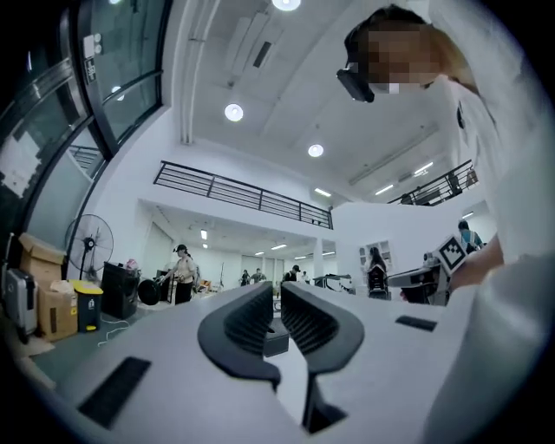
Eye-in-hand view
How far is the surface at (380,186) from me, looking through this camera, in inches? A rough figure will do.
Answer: 253 in
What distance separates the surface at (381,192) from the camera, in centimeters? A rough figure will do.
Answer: 663 cm
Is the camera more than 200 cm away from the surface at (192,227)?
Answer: yes
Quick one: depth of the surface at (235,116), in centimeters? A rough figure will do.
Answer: 293 cm
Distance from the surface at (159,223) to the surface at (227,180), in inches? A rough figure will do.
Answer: 109 in
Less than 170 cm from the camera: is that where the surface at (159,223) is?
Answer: no
